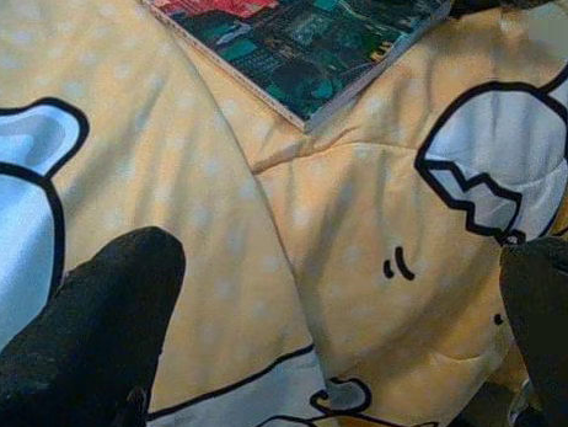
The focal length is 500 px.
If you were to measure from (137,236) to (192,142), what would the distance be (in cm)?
21.2

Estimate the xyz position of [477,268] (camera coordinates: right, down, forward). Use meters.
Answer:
(0.133, 0.038, 0.344)

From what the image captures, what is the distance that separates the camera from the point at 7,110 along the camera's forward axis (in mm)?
289

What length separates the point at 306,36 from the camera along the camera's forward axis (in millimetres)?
324

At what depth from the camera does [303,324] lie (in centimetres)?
32.1

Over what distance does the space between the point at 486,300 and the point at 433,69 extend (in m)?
0.17

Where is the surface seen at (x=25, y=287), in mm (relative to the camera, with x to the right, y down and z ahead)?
(-132, 38, 263)

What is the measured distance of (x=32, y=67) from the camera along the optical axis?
1.024 ft

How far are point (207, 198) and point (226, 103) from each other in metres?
0.06

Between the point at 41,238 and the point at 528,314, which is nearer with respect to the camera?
the point at 528,314

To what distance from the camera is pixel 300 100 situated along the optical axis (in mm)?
304

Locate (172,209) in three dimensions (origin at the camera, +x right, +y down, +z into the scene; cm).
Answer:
(-6.1, -0.2, 28.5)

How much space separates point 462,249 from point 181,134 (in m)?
0.19

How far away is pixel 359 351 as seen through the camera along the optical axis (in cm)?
36.2

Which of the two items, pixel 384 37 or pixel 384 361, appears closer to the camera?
pixel 384 37

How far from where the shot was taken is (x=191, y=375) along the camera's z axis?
30.5 centimetres

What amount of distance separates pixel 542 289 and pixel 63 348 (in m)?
0.07

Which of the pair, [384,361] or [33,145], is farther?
[384,361]

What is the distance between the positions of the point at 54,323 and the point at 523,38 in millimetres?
341

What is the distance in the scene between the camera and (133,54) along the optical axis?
32.5cm

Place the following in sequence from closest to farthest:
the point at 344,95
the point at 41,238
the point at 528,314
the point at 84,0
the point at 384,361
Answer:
the point at 528,314
the point at 41,238
the point at 344,95
the point at 84,0
the point at 384,361

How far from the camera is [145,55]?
325 millimetres

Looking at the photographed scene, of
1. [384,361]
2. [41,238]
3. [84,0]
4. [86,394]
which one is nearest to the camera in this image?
[86,394]
